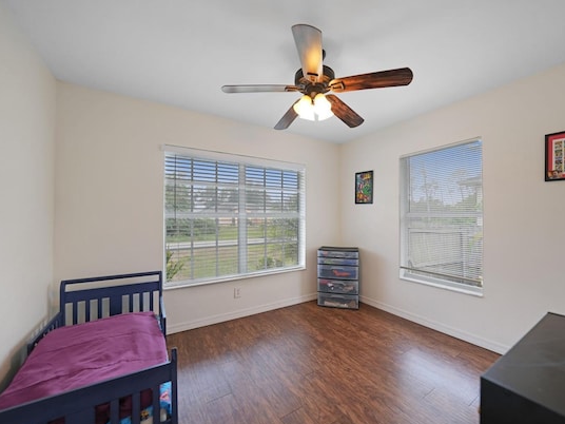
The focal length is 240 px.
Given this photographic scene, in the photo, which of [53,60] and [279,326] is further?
[279,326]

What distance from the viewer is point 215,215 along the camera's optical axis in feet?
9.81

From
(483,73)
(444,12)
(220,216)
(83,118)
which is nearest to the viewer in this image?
(444,12)

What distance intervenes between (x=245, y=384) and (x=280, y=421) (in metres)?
0.44

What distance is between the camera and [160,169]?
105 inches

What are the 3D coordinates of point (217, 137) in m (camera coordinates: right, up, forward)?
(-0.74, 0.87, 2.95)

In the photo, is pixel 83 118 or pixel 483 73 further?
pixel 83 118

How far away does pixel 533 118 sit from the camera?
6.21ft

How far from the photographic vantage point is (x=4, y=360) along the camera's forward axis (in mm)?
1434

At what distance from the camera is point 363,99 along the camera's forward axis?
2.43 metres

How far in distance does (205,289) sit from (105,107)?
2062 mm

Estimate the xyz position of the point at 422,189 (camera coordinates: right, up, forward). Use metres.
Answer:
(1.70, 0.27, 2.82)

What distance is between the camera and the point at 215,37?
1.69 m

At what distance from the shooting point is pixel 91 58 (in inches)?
77.6

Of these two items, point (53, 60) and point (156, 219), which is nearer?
point (53, 60)

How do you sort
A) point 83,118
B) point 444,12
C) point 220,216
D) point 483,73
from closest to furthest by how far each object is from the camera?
point 444,12 < point 483,73 < point 83,118 < point 220,216

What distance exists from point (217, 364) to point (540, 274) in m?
2.78

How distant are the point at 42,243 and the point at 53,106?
3.76 ft

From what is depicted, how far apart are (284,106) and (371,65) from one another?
0.99m

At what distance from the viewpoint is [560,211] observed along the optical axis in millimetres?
1752

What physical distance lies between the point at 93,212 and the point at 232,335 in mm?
1773

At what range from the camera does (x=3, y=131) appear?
1.46 meters

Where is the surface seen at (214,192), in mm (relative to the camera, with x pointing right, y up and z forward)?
(-791, 232, 2999)
